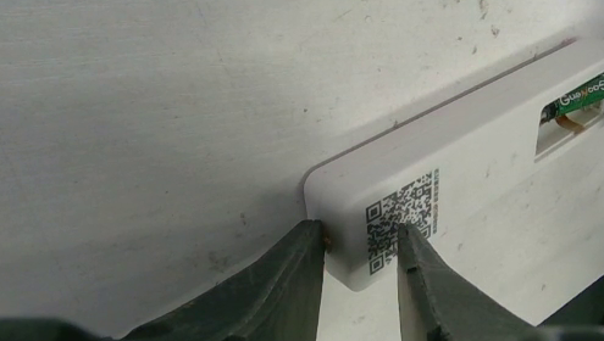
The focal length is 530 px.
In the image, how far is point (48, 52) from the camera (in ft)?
0.330

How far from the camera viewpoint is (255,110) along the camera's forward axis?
0.131m

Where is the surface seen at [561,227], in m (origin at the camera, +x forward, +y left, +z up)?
(0.287, -0.150, -0.033)

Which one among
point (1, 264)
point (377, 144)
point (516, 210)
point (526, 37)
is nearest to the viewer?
point (1, 264)

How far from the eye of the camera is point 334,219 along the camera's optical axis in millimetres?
140

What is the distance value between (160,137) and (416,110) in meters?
0.083

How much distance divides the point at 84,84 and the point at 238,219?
0.052 m

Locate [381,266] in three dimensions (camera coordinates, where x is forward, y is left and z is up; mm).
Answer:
(152, -23, -28)

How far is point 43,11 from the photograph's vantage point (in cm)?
9.8

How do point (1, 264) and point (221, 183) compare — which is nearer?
point (1, 264)

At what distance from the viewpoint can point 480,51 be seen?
0.572 ft

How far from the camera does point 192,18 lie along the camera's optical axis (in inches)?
4.44

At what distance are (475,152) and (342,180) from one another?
0.047 meters

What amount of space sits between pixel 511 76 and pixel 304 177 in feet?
0.295

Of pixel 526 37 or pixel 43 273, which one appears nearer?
pixel 43 273

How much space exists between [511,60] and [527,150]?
1.38 inches

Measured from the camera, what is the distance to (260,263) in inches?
4.32

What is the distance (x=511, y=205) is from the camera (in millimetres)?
236

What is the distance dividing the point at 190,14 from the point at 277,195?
5.5cm

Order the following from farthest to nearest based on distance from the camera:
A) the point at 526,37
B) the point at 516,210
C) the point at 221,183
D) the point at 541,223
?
1. the point at 541,223
2. the point at 516,210
3. the point at 526,37
4. the point at 221,183

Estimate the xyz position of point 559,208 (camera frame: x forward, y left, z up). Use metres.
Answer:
(0.272, -0.141, -0.021)

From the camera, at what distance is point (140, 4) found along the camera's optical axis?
0.106m

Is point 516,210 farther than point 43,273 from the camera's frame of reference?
Yes
